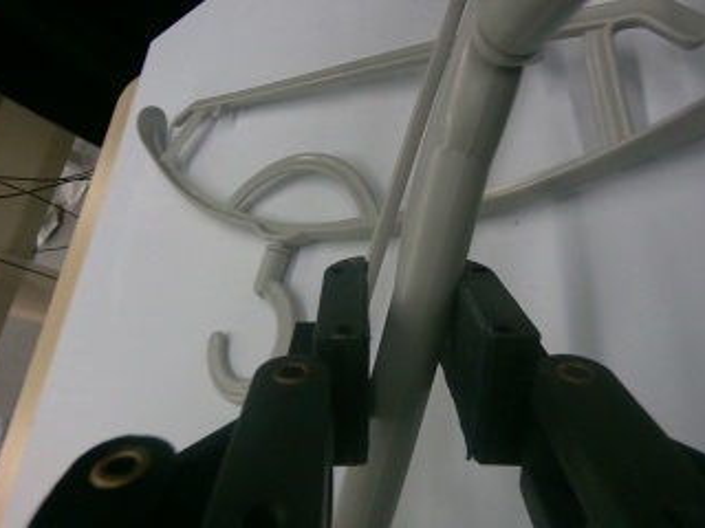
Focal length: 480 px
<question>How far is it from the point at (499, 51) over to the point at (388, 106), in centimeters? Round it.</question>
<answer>19 cm</answer>
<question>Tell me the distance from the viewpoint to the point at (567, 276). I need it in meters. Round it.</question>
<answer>0.17 m</answer>
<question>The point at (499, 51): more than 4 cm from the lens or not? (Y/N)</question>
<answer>Y</answer>
